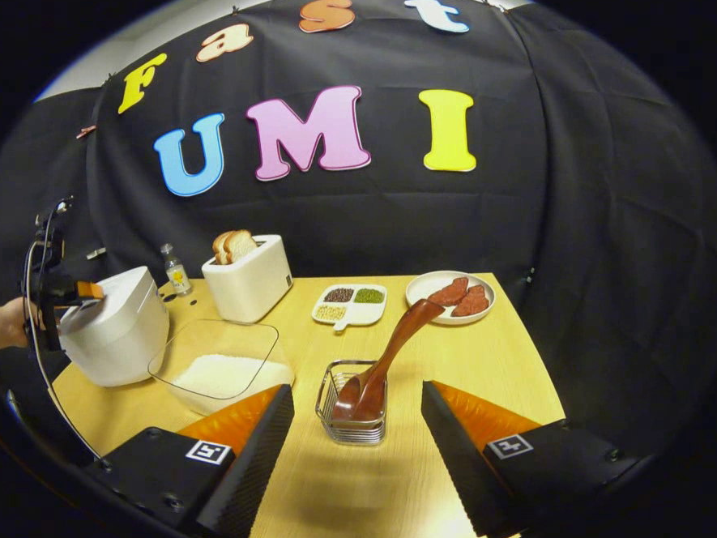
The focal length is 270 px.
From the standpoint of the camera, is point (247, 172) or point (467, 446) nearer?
point (467, 446)

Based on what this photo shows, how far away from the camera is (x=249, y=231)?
0.796m

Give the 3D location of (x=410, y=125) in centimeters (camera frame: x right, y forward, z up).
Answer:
(15.1, 63.1, 46.7)

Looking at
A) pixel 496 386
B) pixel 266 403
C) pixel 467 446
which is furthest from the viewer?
pixel 496 386

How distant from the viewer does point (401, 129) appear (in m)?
0.636

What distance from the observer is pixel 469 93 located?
56.2cm

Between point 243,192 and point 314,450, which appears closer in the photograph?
point 314,450

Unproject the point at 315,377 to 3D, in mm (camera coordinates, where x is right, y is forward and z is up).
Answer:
(-70, 387, -203)

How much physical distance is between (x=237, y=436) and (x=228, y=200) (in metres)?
0.839

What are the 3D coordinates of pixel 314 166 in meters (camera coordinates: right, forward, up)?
(-0.126, 0.697, 0.340)

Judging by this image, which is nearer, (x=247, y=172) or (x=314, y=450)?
(x=314, y=450)

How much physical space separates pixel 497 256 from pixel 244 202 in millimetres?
871

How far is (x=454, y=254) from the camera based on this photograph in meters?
0.807

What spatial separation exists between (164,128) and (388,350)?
108.7 centimetres

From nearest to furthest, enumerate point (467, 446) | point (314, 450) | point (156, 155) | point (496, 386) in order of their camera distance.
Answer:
point (467, 446), point (314, 450), point (496, 386), point (156, 155)

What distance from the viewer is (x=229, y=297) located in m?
0.517

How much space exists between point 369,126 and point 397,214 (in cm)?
31.1

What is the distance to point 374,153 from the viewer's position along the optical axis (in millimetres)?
674

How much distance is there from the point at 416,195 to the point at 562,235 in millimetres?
508

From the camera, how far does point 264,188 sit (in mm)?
730

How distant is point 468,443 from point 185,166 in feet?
3.356

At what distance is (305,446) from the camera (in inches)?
10.11

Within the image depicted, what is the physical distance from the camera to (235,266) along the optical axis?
1.632 ft
